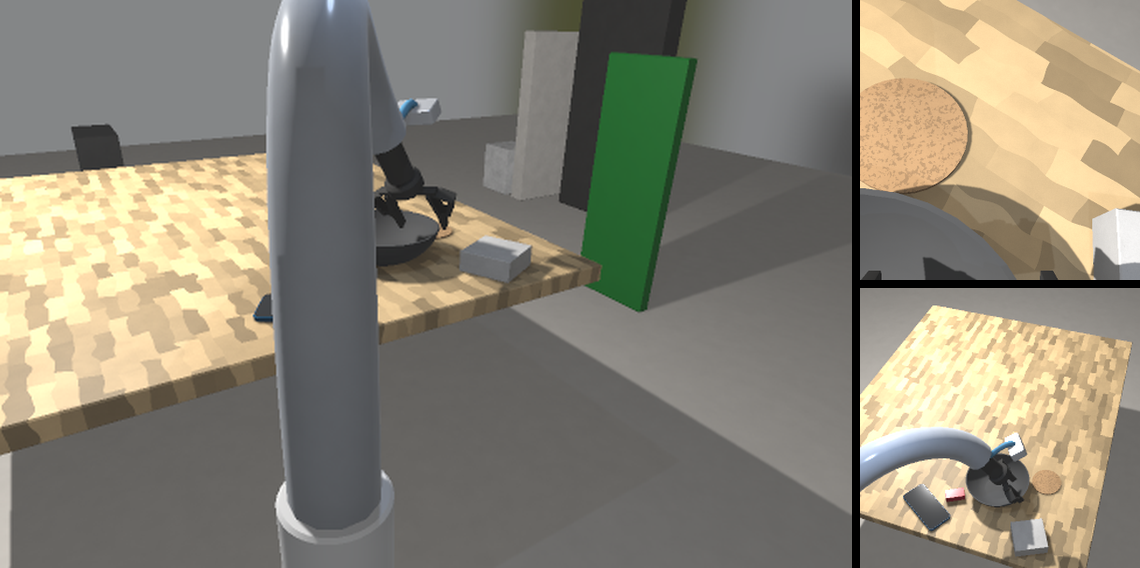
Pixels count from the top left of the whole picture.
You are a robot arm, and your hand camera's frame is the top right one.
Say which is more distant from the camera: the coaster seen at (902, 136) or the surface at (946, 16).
The surface at (946, 16).
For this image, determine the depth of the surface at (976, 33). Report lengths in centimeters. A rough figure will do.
Roughly 27 cm.
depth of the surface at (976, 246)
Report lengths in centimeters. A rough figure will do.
Roughly 16 cm.
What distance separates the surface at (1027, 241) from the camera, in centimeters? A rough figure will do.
Roughly 21 cm.
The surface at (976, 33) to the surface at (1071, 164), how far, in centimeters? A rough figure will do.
Roughly 13 cm.
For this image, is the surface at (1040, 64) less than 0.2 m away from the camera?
No.
